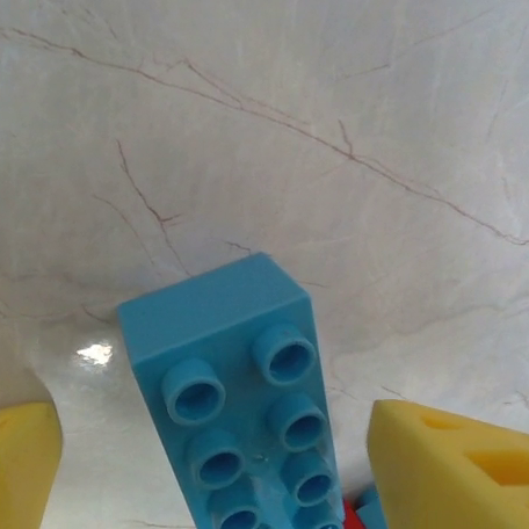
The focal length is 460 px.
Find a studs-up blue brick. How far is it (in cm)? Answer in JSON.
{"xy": [223, 342], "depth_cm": 7.3}
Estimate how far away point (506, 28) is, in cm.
8.9
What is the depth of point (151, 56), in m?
0.072
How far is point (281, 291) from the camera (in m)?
0.077
